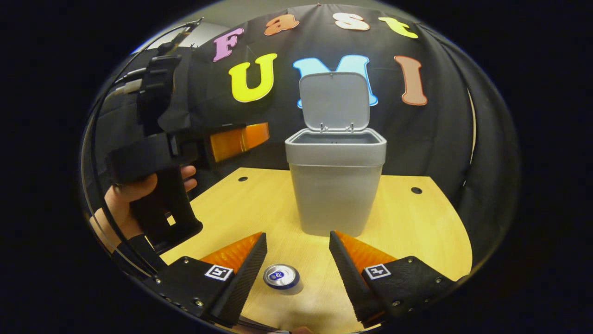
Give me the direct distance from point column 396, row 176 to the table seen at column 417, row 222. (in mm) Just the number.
333

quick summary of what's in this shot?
A grey bin with its lid up stands on a light wood table near a small round can-like object, with colourful letters on a black curtain behind and gripper jaws in the foreground.

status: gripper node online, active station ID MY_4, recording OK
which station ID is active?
The active station ID is MY_4.

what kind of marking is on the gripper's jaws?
Each jaw has a square black-and-white fiducial-style tag on it.

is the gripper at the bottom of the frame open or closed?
It's open

